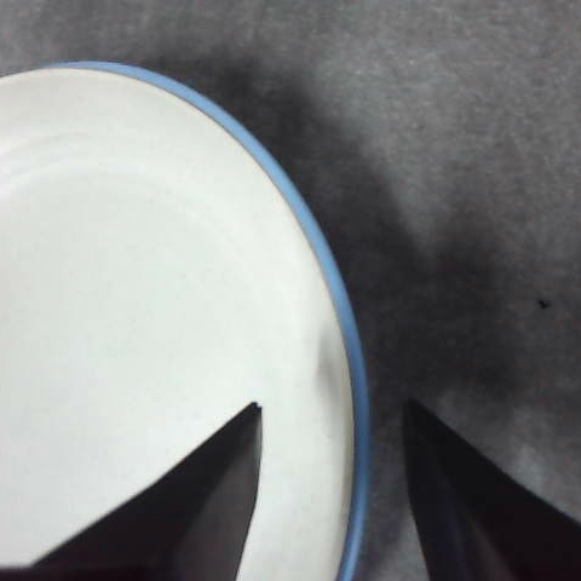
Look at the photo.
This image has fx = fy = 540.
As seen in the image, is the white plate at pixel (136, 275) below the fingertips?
no

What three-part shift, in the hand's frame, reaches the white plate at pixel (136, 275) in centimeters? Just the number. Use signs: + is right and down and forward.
(-6.0, -1.6, 5.3)

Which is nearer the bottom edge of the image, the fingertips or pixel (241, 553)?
pixel (241, 553)

